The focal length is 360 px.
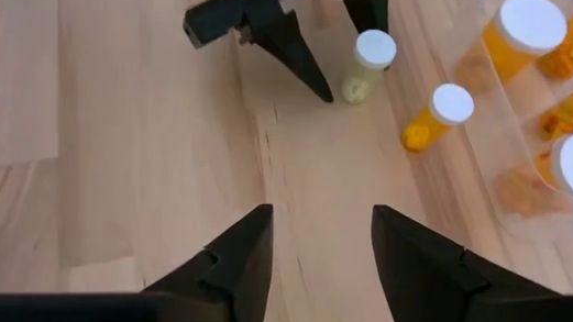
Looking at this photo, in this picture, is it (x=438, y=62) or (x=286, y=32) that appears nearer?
(x=286, y=32)

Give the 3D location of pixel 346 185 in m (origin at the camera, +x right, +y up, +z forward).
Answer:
(0.045, -0.018, 0.262)

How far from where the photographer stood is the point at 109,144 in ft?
0.86

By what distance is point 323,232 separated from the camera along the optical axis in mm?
250

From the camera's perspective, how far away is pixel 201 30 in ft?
0.72

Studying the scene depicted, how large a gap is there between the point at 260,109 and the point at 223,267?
22.0cm

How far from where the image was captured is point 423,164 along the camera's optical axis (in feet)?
0.89

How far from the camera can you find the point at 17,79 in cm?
27.4

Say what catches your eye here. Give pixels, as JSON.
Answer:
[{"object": "clear plastic tray", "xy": [516, 195]}]

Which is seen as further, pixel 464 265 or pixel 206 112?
pixel 206 112

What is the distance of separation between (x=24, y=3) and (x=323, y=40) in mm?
252

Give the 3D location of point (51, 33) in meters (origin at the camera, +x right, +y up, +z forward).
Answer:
(-0.191, 0.104, 0.288)

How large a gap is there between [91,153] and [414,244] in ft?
0.82

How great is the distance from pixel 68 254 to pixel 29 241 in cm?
2.8

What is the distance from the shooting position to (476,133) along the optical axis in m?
0.28

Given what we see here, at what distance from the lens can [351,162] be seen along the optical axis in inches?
10.55

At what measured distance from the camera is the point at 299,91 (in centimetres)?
28.5

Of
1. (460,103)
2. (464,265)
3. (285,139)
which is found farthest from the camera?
(285,139)
